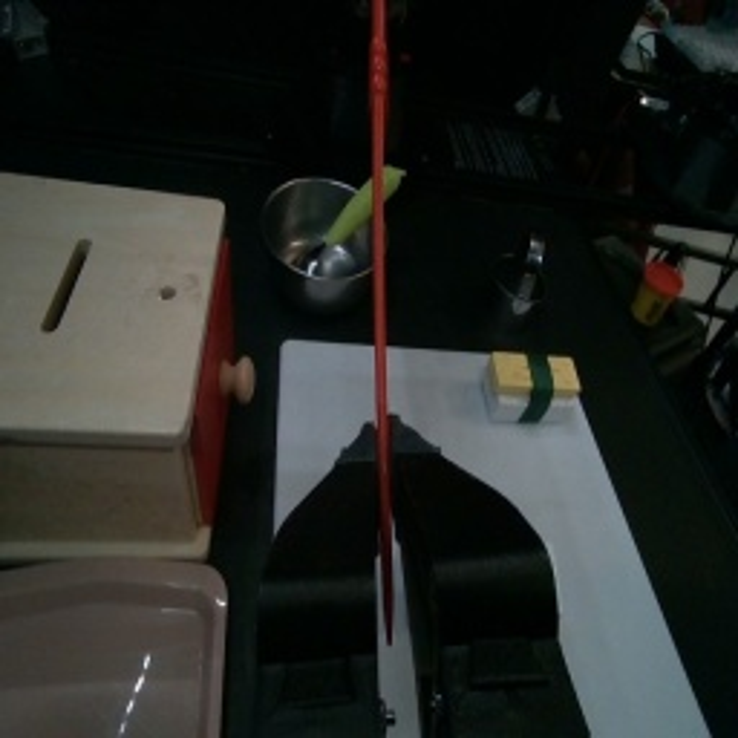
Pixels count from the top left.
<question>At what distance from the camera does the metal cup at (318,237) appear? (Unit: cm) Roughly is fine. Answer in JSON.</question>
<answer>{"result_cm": 47}</answer>
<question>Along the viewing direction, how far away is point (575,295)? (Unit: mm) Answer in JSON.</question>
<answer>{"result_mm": 510}</answer>
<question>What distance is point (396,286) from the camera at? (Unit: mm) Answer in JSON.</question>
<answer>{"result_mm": 460}</answer>
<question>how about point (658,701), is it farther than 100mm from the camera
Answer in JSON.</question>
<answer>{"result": true}</answer>
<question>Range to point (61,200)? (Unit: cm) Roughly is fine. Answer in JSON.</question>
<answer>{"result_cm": 28}</answer>
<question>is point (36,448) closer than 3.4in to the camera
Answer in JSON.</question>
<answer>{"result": false}</answer>
